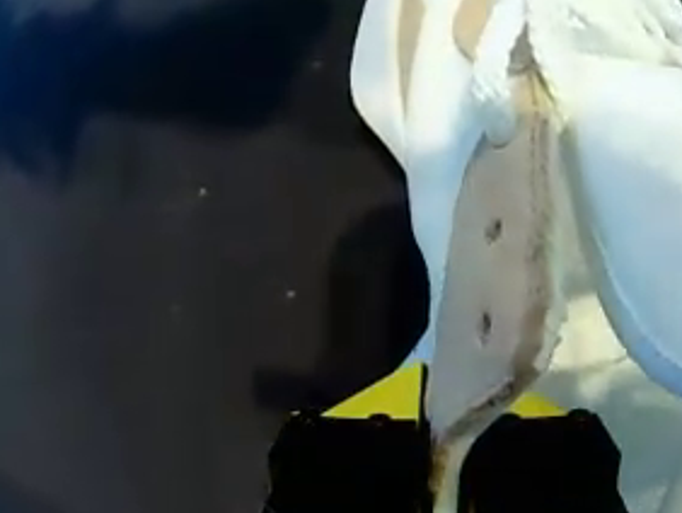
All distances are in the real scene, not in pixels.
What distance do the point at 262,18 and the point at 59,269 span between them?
0.17 meters

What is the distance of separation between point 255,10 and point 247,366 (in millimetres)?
168

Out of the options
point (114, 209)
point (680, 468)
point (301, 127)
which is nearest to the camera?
point (680, 468)

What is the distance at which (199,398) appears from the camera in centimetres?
22.4

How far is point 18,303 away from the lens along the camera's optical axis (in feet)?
0.85

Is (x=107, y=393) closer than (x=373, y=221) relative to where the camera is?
No

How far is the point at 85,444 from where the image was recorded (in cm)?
24.1

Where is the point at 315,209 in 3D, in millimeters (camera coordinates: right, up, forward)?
(-11, 20, 216)

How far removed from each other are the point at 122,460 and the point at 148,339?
7.0 cm

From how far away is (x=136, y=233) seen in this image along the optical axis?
0.784ft

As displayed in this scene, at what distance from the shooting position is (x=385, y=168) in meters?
0.21

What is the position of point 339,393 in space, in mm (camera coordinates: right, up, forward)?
(-2, -56, 207)

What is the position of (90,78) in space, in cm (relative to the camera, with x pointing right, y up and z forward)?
(-14.8, 9.2, 25.7)

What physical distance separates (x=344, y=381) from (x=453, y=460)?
122 mm

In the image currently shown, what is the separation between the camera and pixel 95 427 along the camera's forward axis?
239 millimetres

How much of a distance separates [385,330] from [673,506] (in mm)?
144

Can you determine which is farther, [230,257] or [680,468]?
[230,257]

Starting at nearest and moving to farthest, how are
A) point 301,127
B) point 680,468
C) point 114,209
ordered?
1. point 680,468
2. point 301,127
3. point 114,209

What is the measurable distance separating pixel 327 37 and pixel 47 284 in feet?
0.66

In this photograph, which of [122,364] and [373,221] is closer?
[373,221]

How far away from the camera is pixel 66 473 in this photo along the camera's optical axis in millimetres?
244

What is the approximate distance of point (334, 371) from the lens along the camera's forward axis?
8.19 inches

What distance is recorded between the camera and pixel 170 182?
0.24 meters
